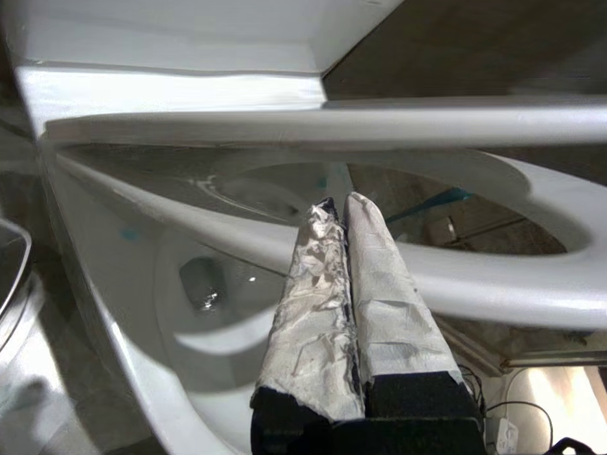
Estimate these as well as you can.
<question>What is the depth value of the surface at [422, 51] (meters)? Number only.</question>
<answer>0.889</answer>
<question>What is the distance between the camera and the surface at [2, 288] (meters)? Number only.</question>
<answer>0.498</answer>
<question>Is the surface at [34, 417] or the surface at [160, 101] the nearer one?</question>
<answer>surface at [160, 101]</answer>
<question>Please give distance of the surface at [34, 417] from the surface at [233, 342]. Use meters. Number only.</question>
<answer>0.364</answer>
<question>Let me know the depth of the surface at [233, 342]. Use meters. Number only.</question>
<answer>0.669</answer>
<question>How far off is the surface at [42, 402] from whoever took this picture (meters)? Number only.</question>
<answer>0.708</answer>
